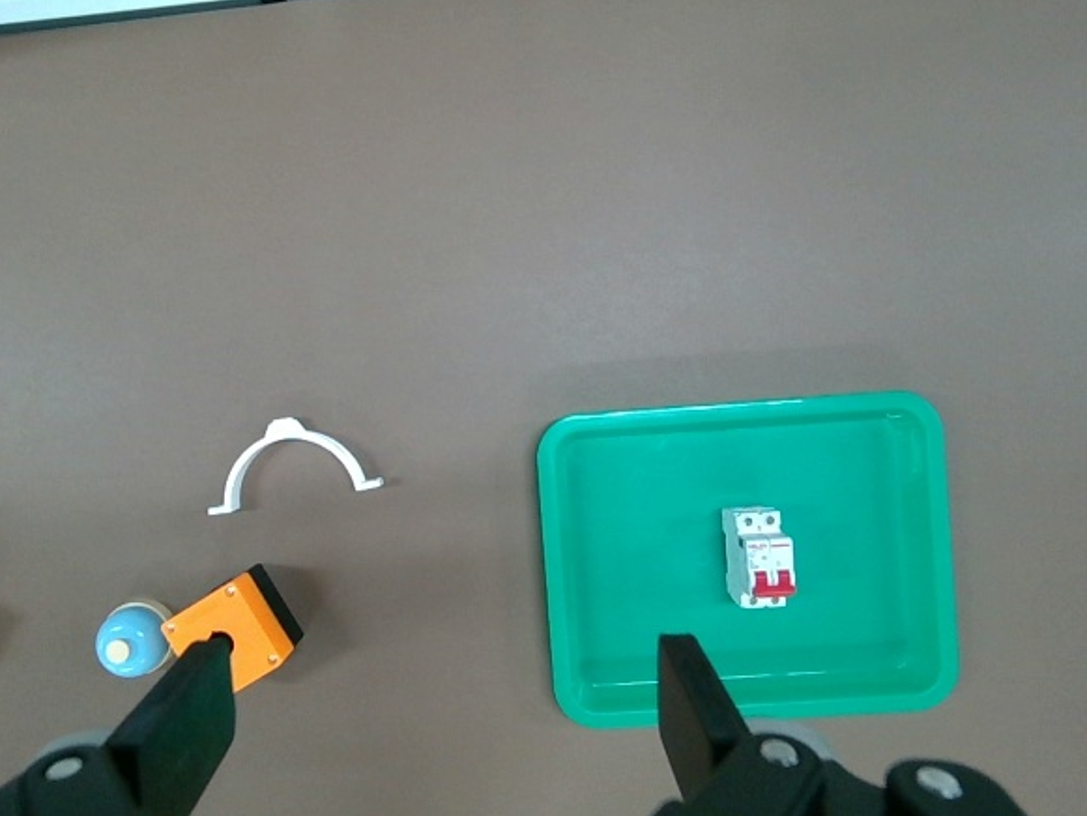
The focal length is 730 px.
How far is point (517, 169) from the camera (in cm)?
62.2
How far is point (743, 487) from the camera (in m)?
0.618
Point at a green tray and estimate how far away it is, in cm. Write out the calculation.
Location: (635, 485)
Edge pixels: (547, 576), (950, 547)
Span in the image = sqrt((950 - 547)**2 + (576 - 547)**2) = 404 px
Actual span ~ 33.1 cm
Depth = focal length * actual span / span in the image = 730 * 33.1 / 404 = 59.8 cm
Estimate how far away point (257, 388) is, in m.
0.635
